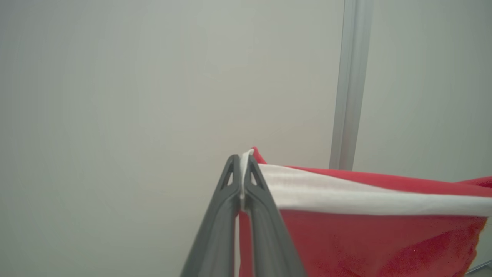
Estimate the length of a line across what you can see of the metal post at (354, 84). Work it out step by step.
True size: about 4.8 cm
Edges: (338, 83), (364, 85)
Apparent size = sqrt((364 - 338)^2 + (85 - 83)^2) = 26 px
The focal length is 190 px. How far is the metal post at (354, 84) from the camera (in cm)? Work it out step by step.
Depth = focal length * true size / apparent size = 190 * 4.8 / 26 = 35.1 cm
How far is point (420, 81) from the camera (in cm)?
37.1
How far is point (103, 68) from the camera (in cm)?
27.7
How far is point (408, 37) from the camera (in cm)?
37.9
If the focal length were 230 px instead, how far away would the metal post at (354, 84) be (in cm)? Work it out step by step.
Depth = focal length * true size / apparent size = 230 * 4.8 / 26 = 42.5 cm
